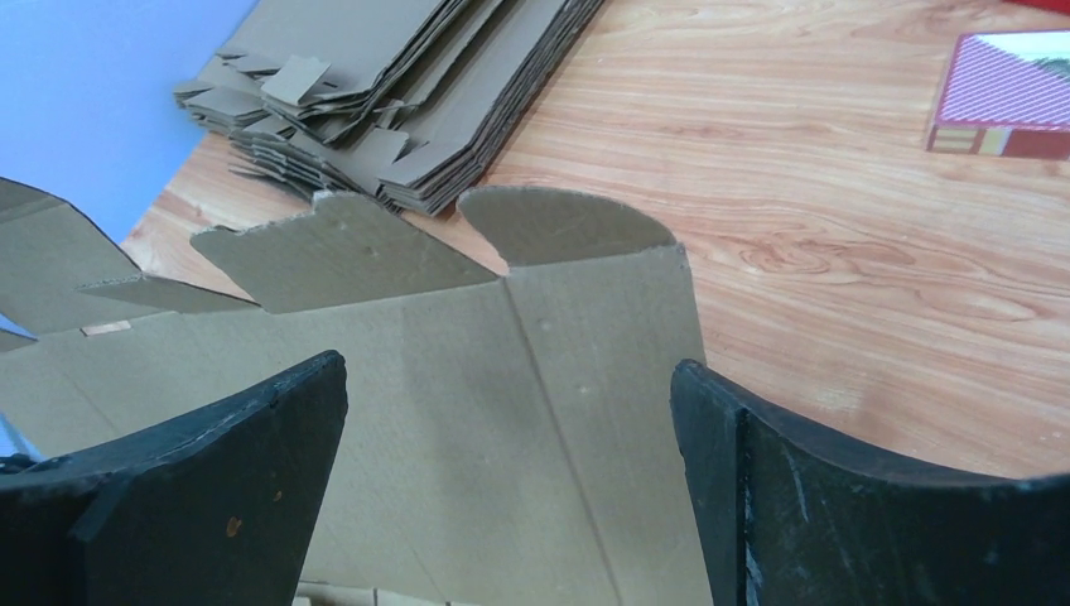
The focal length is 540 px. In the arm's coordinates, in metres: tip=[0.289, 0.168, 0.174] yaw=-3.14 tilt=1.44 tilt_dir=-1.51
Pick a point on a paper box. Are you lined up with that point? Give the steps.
Paper box: at (1001, 116)
Where the gripper would land if lowered straight down: (535, 390)
Offset right in the picture ~ 0.201 m
Offset up in the picture ~ 0.153 m
Picture right, in the arm's axes = (cos(yaw), sin(yaw)) = (cos(-3.14), sin(-3.14)) = (-1.000, -0.002)
Picture up, in the arm's axes = (-sin(yaw), cos(yaw)) = (0.002, -1.000)
Move = offset right * picture right + offset up * picture up = 0.201 * (-1.000, -0.002) + 0.153 * (0.002, -1.000) = (-0.201, -0.153) m
Target = tip + move = (0.289, 0.168) + (-0.201, -0.153) = (0.088, 0.015) m
Length of the move = sqrt((-0.201)**2 + (-0.153)**2) = 0.253 m
Lined up (within 0.02 m)? 0.253 >= 0.02, so no
